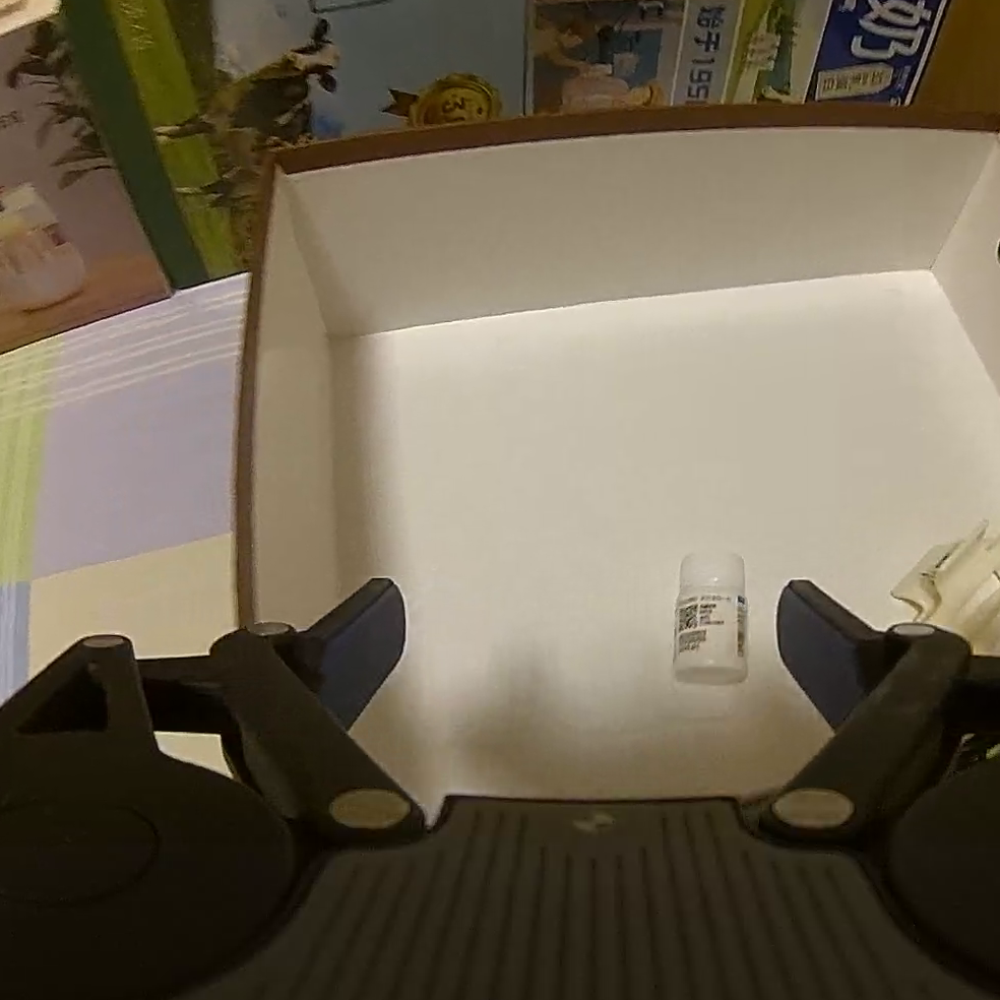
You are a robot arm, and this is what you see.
- To get the white pill bottle to the white box @ column 569, row 357, which way does it have to go in the frame: down or up?
(A) down
(B) up
- B
- Is the white pill bottle over 0.5 in across?
(A) Yes
(B) No
- A
- In which direction, left or right, would the white pill bottle need to slide to be horizontally centred in this wrist-camera image?
(A) left
(B) right
- A
